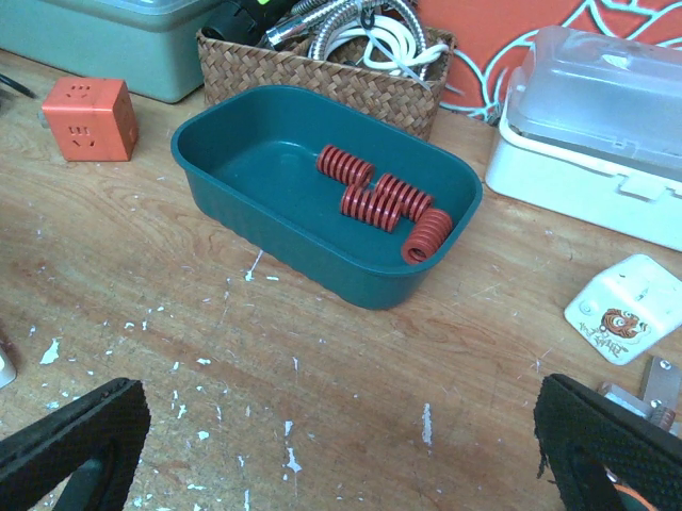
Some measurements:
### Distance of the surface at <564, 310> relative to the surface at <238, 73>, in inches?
about 15.3 inches

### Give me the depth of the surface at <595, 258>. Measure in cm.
about 39.2 centimeters

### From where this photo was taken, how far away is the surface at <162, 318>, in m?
about 0.300 meters

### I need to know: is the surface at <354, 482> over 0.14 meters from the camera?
yes

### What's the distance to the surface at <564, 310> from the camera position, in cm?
about 34.5 centimeters

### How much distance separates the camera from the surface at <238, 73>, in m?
about 0.434 meters

